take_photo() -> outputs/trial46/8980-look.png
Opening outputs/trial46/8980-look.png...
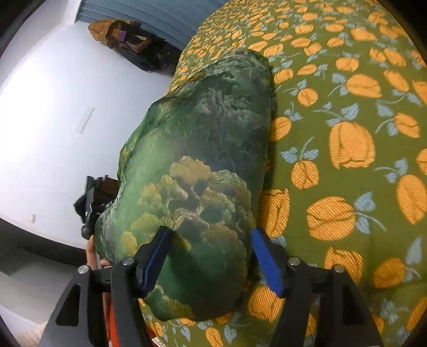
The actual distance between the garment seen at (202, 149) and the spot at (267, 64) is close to 8 in.
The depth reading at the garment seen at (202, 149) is 5 in.
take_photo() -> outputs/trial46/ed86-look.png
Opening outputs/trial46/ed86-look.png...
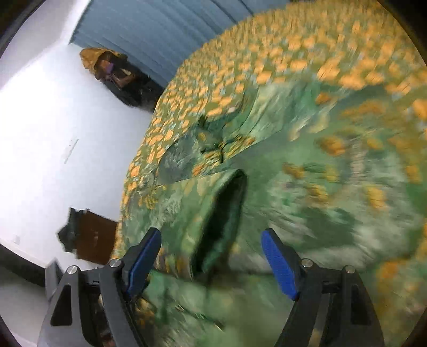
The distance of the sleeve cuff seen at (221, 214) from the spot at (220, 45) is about 42 in.
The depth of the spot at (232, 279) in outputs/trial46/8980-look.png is 4 in.
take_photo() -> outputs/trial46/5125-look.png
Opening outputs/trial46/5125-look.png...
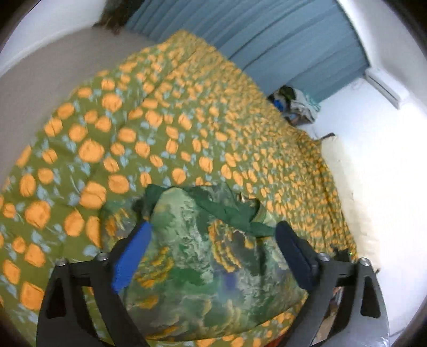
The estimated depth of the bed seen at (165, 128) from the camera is 15 in.
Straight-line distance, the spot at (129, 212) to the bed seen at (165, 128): 9 in.
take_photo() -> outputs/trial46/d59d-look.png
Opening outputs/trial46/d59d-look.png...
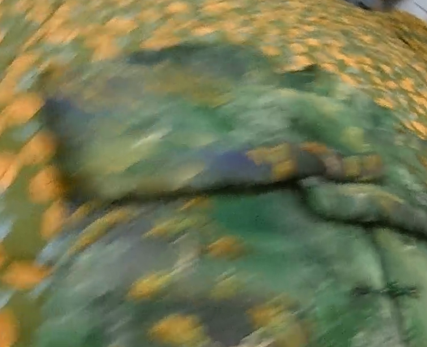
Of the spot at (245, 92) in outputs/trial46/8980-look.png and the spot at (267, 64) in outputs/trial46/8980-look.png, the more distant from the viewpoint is the spot at (267, 64) in outputs/trial46/8980-look.png.
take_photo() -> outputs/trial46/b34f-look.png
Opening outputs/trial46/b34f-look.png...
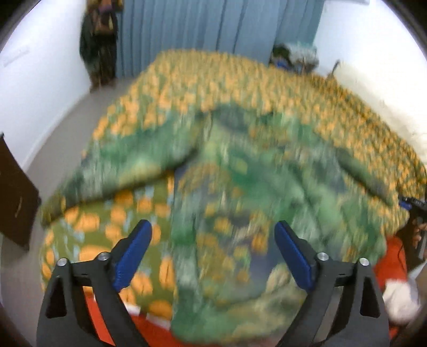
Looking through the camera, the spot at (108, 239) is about 8 in away.
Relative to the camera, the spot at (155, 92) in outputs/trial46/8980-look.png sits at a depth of 73 in.
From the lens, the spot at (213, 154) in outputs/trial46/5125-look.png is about 19 in away.
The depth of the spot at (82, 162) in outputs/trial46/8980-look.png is 49 in.
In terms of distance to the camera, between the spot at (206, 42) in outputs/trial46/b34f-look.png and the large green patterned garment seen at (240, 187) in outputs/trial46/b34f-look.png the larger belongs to the spot at (206, 42) in outputs/trial46/b34f-look.png.
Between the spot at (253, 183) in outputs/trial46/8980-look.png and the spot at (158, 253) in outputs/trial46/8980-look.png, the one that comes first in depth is the spot at (158, 253) in outputs/trial46/8980-look.png.
